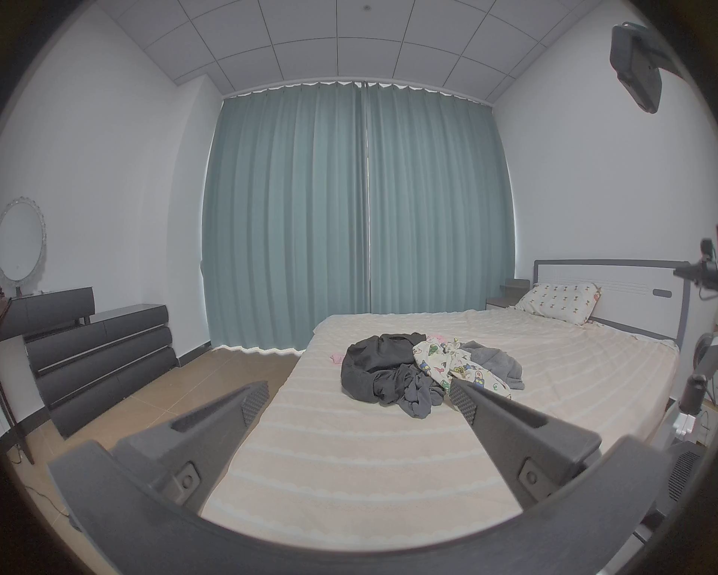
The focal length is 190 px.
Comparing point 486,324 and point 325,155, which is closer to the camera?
point 486,324

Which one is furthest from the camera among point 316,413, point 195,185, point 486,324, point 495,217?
point 495,217

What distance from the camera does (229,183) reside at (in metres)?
1.58

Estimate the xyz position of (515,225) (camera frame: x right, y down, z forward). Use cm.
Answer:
(175.5, -67.8, 172.3)

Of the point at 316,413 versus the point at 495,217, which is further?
the point at 495,217

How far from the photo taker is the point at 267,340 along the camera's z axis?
1.80 metres

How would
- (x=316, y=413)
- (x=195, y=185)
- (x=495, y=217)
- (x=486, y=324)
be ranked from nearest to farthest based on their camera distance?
(x=316, y=413) → (x=486, y=324) → (x=195, y=185) → (x=495, y=217)

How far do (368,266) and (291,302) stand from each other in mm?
794

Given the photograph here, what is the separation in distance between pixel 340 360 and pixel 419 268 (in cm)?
130.6

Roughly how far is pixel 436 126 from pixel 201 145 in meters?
2.48

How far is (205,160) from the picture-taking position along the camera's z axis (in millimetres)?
1465

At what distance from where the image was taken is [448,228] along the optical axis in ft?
5.72

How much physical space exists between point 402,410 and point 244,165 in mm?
2283

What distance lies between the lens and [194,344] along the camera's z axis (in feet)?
4.91

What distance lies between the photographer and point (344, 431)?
0.38 m

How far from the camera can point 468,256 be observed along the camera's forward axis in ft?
5.84

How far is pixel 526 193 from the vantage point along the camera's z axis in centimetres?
149.3

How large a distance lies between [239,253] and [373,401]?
1790 millimetres

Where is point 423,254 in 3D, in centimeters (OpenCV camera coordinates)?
(62.0, -30.5, 175.8)

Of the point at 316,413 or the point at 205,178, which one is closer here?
the point at 316,413

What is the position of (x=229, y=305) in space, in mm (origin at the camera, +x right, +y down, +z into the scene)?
(-1282, 181, 1718)

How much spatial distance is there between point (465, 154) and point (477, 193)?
0.45m

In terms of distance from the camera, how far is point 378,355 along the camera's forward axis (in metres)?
0.56
